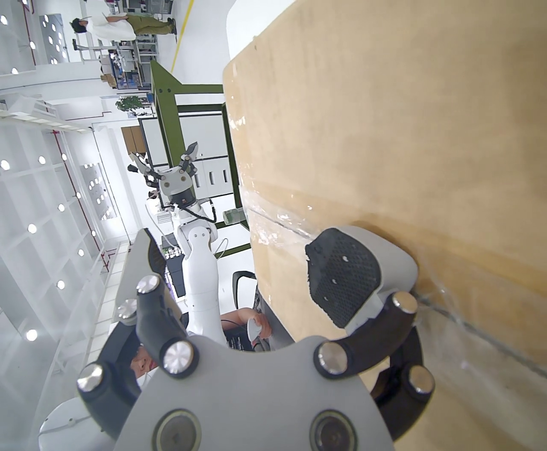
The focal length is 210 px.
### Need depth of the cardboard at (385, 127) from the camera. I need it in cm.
6.2 centimeters

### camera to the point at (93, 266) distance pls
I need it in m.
5.703 meters

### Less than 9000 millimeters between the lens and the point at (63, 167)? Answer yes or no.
Yes

